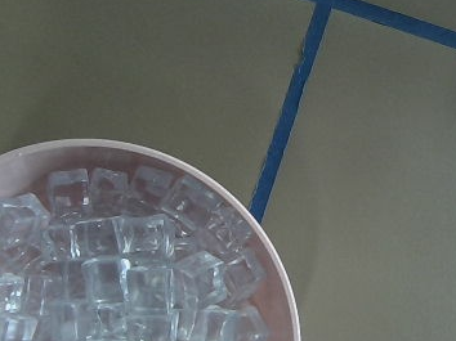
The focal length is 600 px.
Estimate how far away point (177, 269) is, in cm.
32.2
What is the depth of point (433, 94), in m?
0.376
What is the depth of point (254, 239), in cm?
30.2
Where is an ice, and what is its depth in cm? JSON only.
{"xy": [68, 187], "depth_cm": 32.4}
